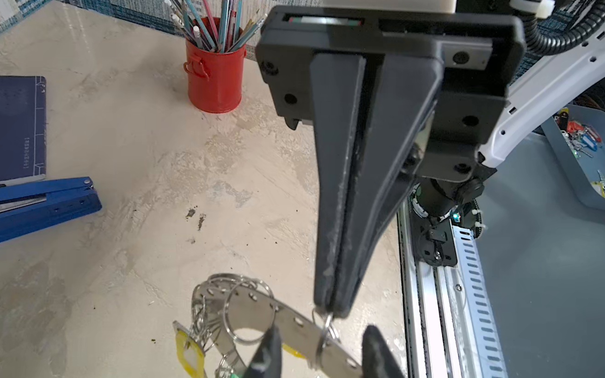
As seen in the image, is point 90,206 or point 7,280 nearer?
point 7,280

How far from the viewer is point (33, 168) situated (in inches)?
16.44

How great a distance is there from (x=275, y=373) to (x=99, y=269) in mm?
379

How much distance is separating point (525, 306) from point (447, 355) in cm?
16.8

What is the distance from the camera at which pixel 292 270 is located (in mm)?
427

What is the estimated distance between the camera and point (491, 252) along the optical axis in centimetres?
51.5

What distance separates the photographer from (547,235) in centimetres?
56.1

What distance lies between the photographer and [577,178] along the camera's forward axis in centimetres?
63.3

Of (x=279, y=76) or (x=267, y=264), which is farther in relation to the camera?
(x=267, y=264)

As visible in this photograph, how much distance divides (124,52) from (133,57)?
1.9 centimetres

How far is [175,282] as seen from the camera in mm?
390

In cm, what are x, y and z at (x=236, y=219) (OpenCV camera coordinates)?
(-9.2, 3.8, 44.9)

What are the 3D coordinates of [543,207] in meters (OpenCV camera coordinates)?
(0.484, 0.033, 0.599)

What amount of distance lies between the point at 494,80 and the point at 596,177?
2.715 feet

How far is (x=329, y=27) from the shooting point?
118 millimetres

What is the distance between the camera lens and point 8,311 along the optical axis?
0.343m

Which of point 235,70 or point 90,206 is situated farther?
point 235,70
